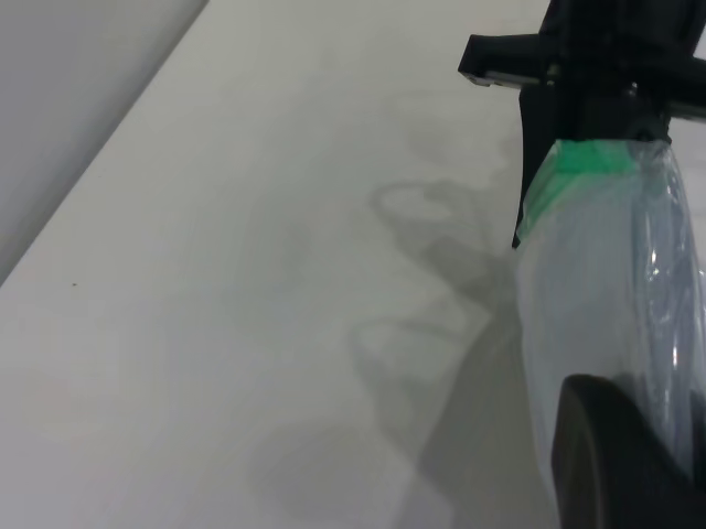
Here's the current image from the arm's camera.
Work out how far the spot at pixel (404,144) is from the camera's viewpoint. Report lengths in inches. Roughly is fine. Maybe 15 in.
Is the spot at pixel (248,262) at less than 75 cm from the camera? Yes.
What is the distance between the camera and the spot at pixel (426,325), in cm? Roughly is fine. Maybe 30 cm.
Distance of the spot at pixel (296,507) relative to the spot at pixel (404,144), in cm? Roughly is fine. Around 22 cm.
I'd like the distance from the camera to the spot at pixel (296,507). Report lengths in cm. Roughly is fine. I'd estimate 24 cm.
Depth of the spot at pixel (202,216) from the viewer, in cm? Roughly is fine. It's about 34 cm away.
